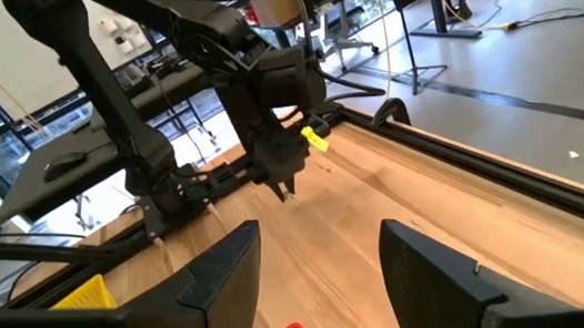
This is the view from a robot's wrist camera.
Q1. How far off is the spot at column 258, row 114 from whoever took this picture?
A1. 45.2 cm

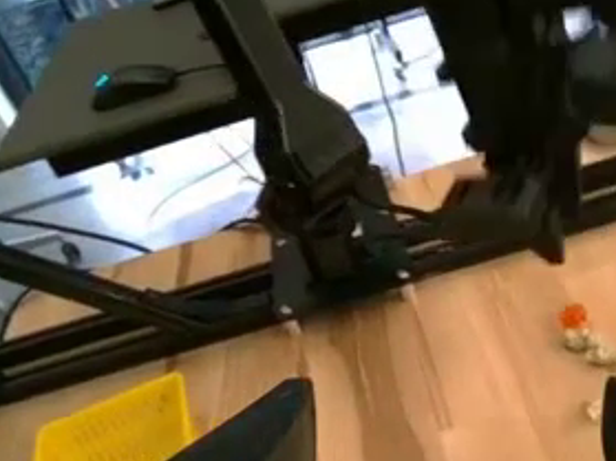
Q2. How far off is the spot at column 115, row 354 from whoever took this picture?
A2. 66.0 cm

